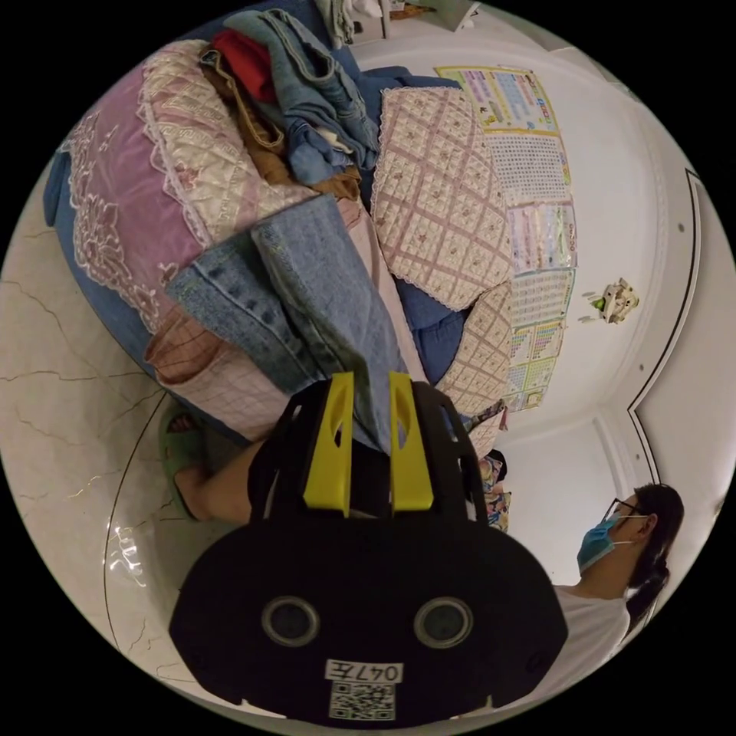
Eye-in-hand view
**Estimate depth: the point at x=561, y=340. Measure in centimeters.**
198.5

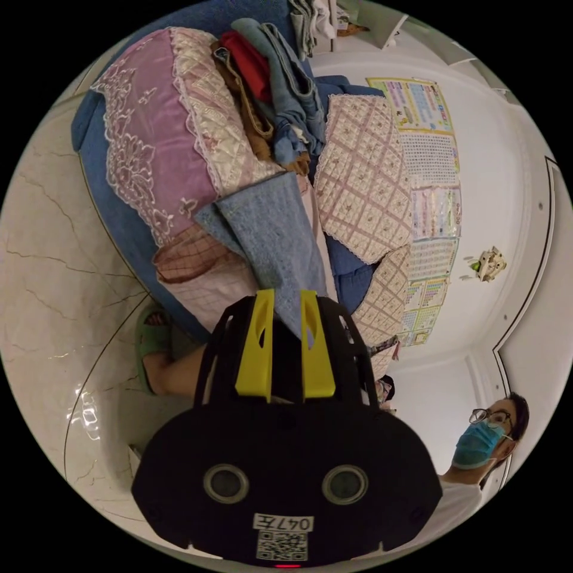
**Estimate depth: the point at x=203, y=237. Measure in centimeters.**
28.4

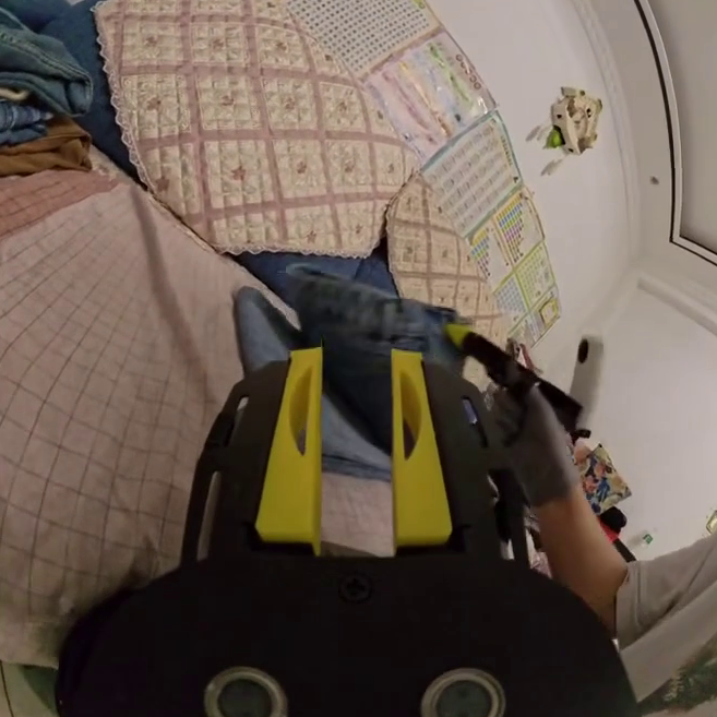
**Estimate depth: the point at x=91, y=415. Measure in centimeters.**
17.8

